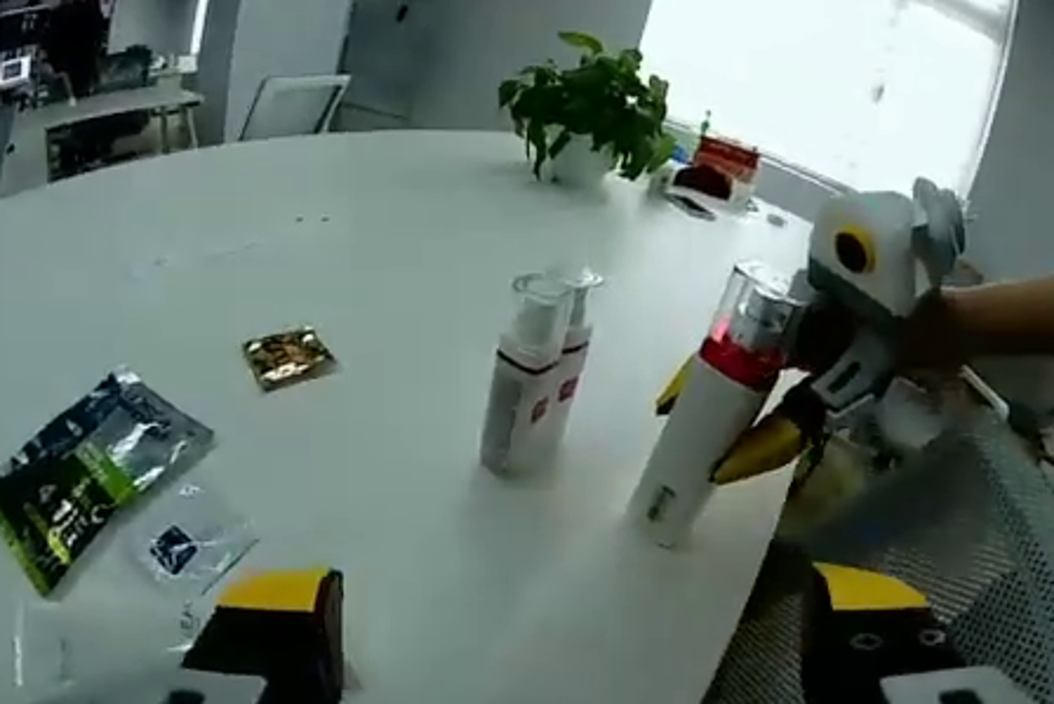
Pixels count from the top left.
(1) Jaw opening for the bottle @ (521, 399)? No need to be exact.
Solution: Close to 3cm.
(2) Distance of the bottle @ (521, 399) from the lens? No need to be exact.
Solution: Roughly 27cm.
